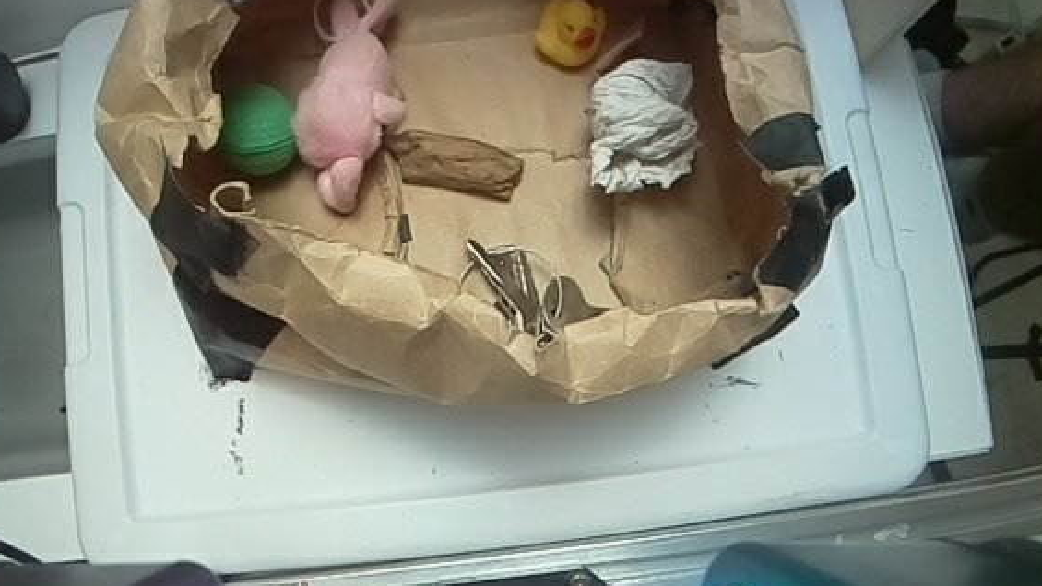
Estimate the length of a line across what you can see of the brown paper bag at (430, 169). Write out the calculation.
Actual span: about 23.2 cm
Edges: (117, 169), (823, 169)
Span in the image = 823 - 117 = 706 px
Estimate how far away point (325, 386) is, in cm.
28.9
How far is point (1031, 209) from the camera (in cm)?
44.6
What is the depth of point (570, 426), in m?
0.284
